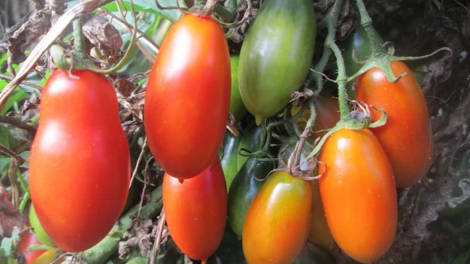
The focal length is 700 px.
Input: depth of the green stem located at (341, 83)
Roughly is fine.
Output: roughly 0.36 meters
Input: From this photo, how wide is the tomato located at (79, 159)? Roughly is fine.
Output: roughly 0.04 meters
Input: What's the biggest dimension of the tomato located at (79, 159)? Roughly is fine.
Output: roughly 0.08 meters
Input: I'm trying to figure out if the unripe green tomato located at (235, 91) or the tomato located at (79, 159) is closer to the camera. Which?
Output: the tomato
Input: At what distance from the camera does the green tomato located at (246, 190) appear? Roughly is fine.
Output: roughly 0.39 meters
